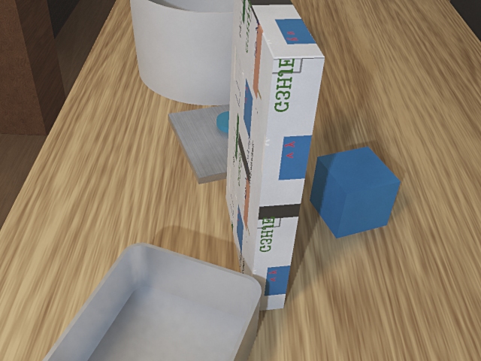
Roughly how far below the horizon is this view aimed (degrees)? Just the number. 40
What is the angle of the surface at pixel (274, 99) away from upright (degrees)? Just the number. 0
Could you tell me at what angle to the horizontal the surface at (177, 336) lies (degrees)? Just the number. 0
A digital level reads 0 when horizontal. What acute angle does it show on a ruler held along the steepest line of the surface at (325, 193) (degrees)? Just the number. 90
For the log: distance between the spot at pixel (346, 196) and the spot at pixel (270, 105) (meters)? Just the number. 0.20
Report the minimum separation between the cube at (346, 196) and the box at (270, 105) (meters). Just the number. 0.06
